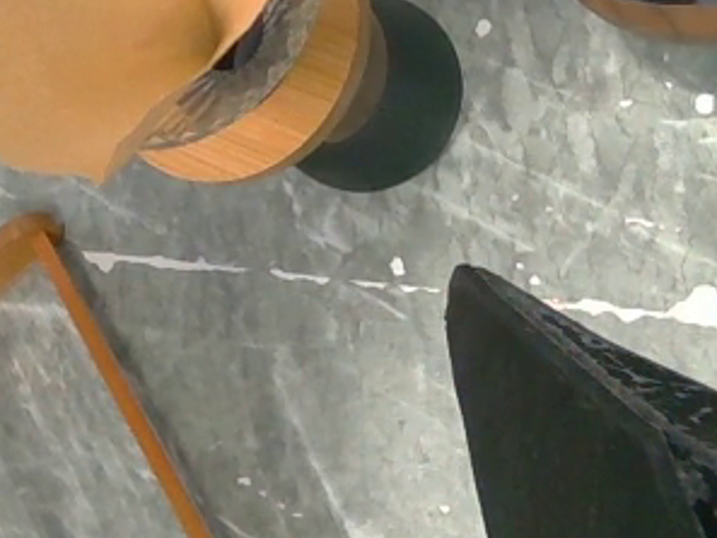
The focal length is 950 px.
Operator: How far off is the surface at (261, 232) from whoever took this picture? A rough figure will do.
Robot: 0.46m.
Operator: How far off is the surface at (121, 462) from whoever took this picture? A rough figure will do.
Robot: 0.49m.
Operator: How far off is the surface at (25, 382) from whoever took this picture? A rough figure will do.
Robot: 0.51m.
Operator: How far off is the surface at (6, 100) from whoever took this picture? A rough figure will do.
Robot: 0.23m.
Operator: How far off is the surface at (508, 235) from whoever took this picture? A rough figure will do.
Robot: 0.42m.
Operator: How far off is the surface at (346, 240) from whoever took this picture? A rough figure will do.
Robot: 0.44m.
